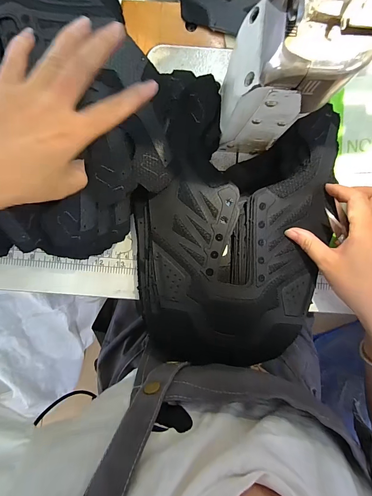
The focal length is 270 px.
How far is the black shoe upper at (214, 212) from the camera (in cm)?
30.0
